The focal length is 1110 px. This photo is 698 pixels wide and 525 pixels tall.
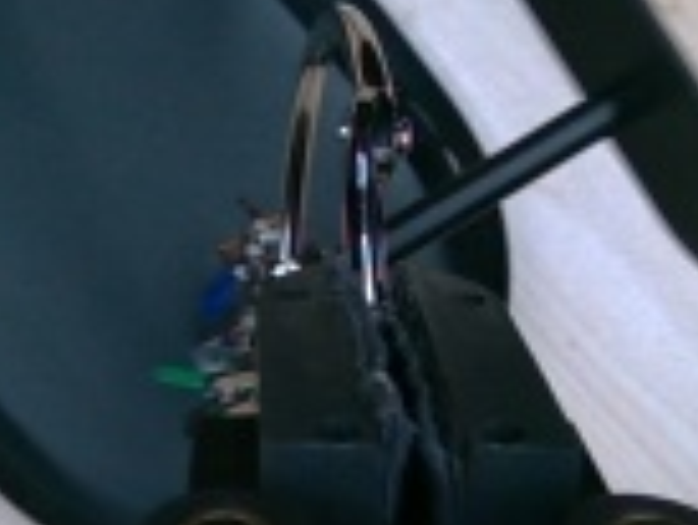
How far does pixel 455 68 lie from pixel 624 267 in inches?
2.97

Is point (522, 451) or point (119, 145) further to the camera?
point (119, 145)

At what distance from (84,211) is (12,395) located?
5.5 centimetres

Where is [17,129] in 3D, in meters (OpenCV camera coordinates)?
(-0.094, -0.037, 0.309)

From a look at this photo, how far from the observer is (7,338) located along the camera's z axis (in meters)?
0.304

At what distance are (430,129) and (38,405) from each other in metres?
0.134

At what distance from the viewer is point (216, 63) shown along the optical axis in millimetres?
315

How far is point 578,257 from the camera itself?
326 millimetres

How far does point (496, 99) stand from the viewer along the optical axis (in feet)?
1.069

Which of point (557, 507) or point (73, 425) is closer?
point (557, 507)

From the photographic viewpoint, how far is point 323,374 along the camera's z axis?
91mm

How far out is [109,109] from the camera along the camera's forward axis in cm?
31.2

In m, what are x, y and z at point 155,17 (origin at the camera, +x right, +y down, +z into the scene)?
(-0.055, -0.069, 0.314)

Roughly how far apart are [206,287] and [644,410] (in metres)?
0.132

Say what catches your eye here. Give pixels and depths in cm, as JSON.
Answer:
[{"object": "peg", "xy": [527, 165], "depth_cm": 12.7}]

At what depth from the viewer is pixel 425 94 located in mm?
318

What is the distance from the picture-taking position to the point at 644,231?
33.0 centimetres
